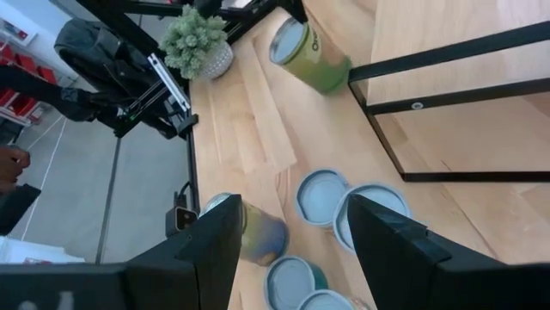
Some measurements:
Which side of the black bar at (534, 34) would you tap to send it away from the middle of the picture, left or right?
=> Left.
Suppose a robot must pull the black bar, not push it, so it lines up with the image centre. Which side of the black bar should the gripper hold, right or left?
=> Left.
